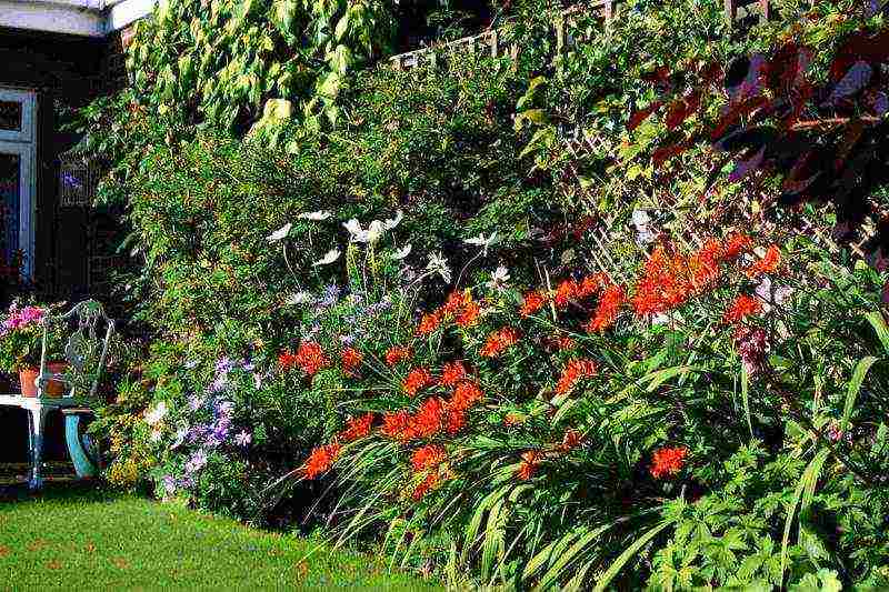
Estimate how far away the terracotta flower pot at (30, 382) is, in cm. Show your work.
Edge pixels: (19, 381), (65, 381)
True span ≈ 26.2 cm
Span in the image = 65 - 19 = 46 px
Focal length ≈ 1250 px
Depth = focal length × true span / span in the image = 1250 × 26.2 / 46 = 712.0 cm
